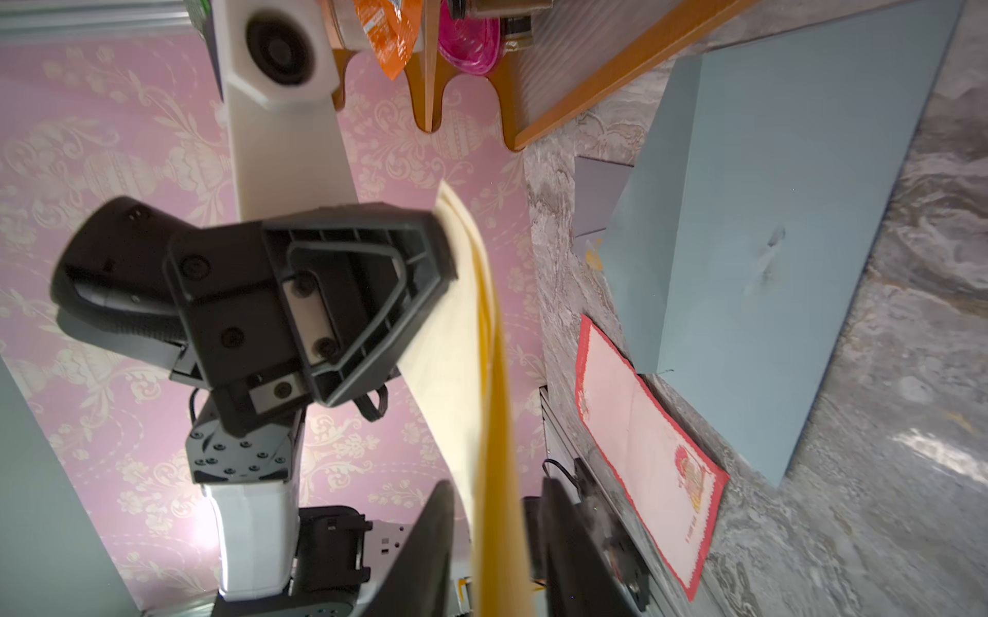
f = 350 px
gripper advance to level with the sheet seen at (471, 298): 0.010 meters
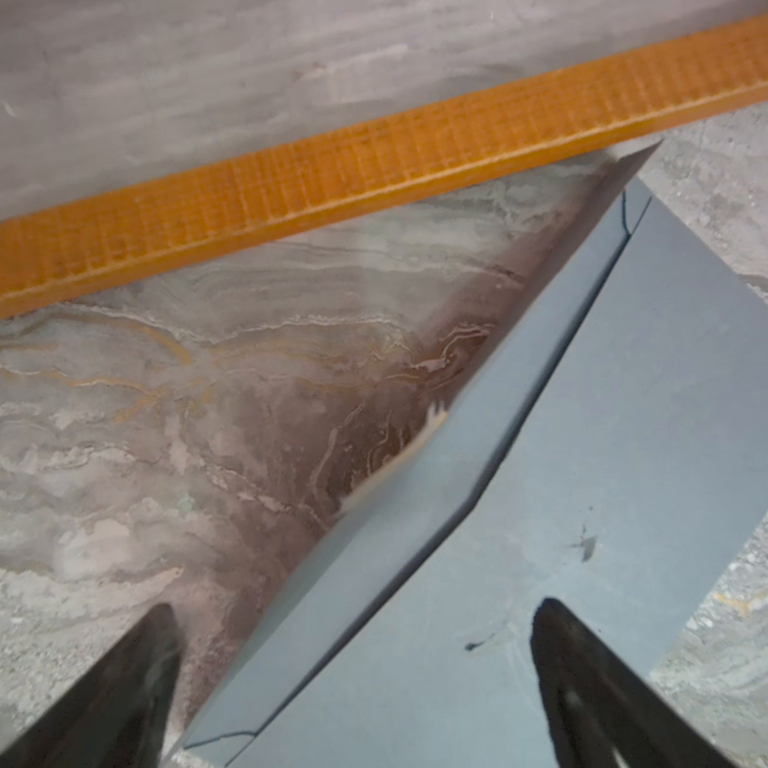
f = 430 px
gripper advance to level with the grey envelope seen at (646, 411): 0.059 meters
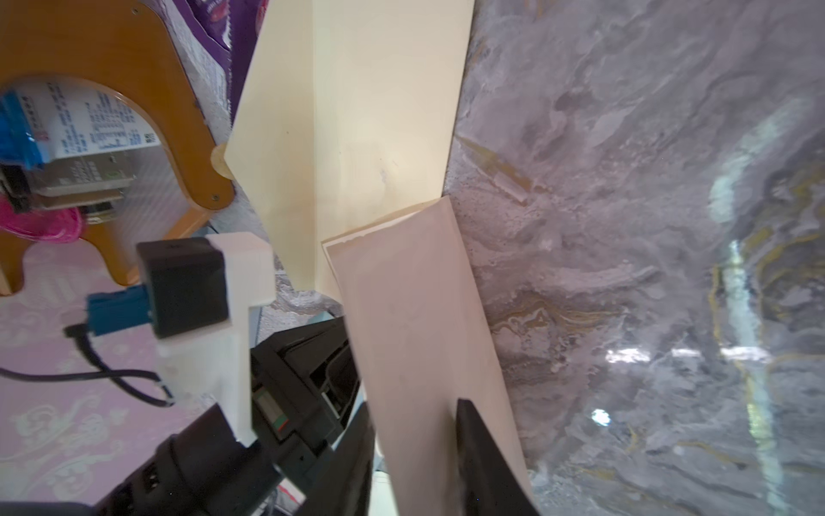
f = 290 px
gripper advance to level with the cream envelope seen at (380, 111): 0.134 meters
